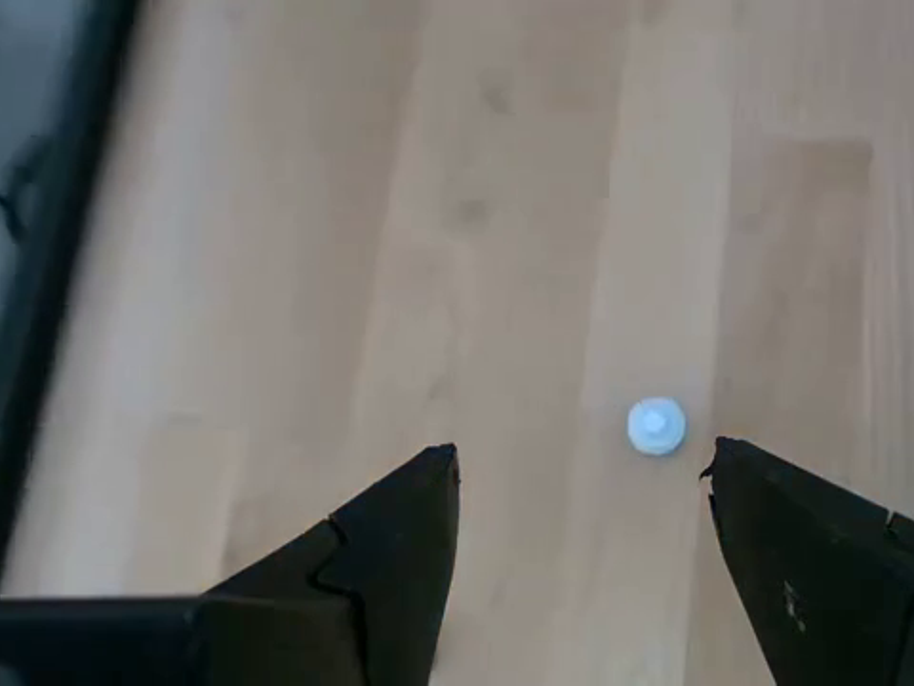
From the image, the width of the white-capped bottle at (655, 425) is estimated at 1.8 centimeters.
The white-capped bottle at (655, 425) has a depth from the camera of 19.0 centimeters.
